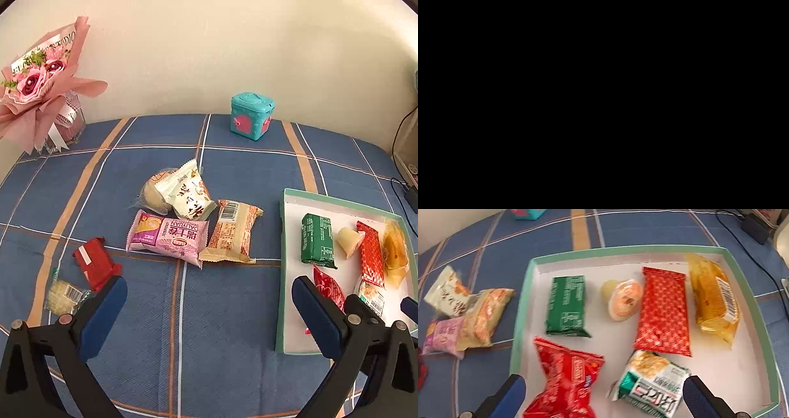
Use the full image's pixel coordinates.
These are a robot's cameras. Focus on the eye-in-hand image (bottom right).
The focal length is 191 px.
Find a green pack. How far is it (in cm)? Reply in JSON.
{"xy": [566, 305], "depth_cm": 20.6}
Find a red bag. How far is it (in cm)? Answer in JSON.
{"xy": [565, 387], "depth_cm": 14.5}
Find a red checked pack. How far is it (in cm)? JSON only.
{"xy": [664, 316], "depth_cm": 19.7}
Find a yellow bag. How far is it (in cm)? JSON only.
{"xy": [717, 300], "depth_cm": 16.5}
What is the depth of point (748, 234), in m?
0.288
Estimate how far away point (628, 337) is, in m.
0.211
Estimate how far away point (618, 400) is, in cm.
18.1
